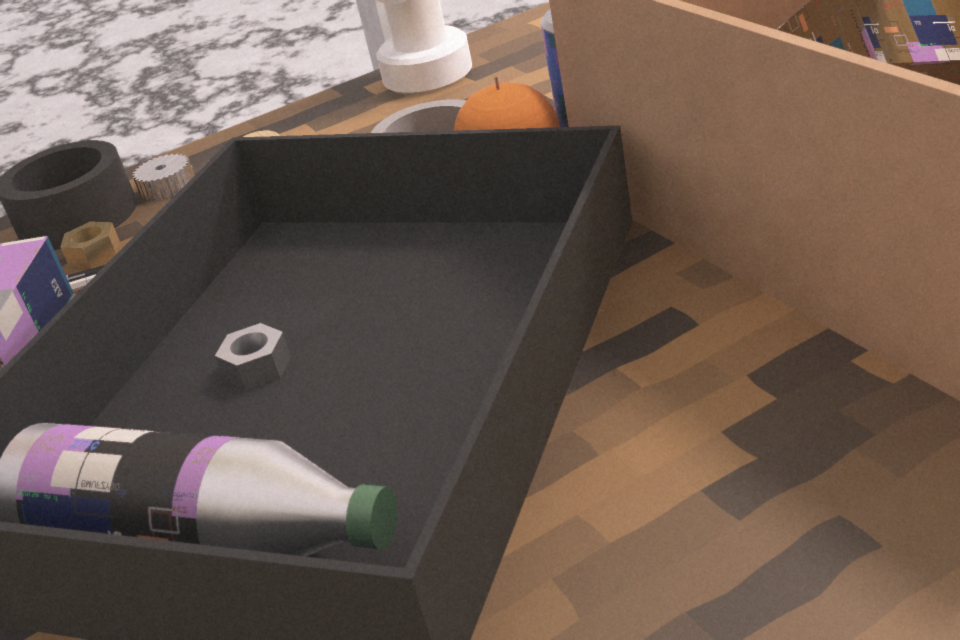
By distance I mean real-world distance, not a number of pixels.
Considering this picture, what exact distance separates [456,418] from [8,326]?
0.952 ft

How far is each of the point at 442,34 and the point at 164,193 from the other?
11.55 inches

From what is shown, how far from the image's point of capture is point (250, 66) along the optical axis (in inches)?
134.01

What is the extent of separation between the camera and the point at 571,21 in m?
0.766

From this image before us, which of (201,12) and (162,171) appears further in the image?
(201,12)

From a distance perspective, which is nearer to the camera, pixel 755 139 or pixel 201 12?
pixel 755 139

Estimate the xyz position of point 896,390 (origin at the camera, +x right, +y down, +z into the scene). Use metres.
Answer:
(0.222, 0.038, 0.614)

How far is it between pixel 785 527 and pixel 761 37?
0.838 feet

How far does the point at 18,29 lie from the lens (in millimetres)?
4179

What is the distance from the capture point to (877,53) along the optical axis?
2.439 feet

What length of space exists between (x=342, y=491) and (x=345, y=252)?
1.038ft

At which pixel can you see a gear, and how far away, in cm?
(163, 177), 97.2 cm

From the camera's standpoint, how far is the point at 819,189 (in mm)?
622

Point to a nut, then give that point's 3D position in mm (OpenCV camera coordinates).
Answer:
(90, 245), at (-302, -58, 891)

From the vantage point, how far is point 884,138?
56.3cm

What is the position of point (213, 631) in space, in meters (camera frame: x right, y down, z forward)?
(-0.124, 0.145, 0.534)

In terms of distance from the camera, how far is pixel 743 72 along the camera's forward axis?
63.4 centimetres

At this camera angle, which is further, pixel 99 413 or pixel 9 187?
pixel 9 187

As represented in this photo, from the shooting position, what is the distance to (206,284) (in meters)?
0.836
